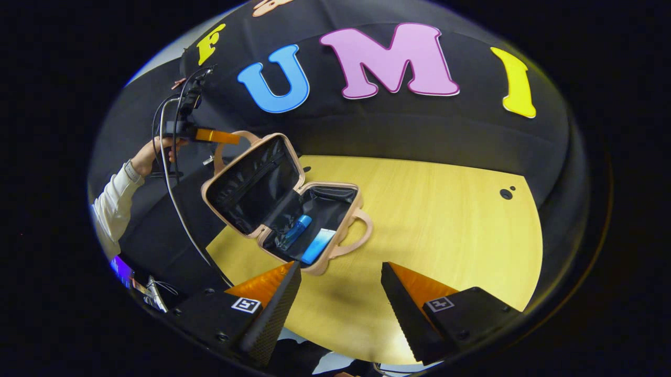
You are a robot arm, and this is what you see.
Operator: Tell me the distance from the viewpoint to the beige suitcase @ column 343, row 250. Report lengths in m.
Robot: About 0.377 m
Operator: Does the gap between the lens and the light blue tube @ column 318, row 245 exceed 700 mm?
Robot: Nope
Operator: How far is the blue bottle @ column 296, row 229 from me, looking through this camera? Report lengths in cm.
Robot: About 49.1 cm
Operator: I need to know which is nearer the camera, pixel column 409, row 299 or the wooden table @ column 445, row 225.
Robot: Pixel column 409, row 299
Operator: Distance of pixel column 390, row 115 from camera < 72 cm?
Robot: Yep
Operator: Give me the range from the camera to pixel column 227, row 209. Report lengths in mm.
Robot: About 355 mm
